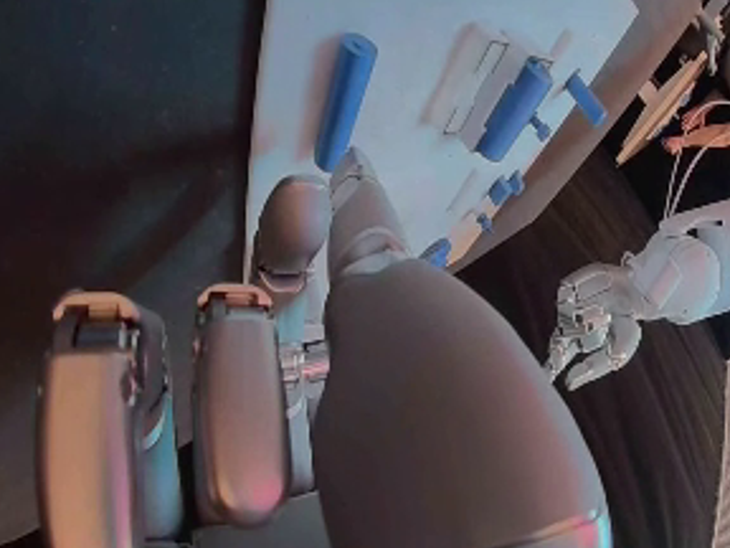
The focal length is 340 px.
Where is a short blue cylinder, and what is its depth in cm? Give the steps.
Location: (520, 102)
Endpoints: (484, 156), (544, 66)
Apparent size = √((544 - 484)² + (156 - 66)²) = 108 px
Physical size ≈ 6.1 cm
Depth = focal length · physical size / apparent size = 340 · 6.1 / 108 = 19.2 cm
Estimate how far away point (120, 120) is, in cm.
8.5
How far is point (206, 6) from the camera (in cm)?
7.9
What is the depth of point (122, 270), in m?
0.125
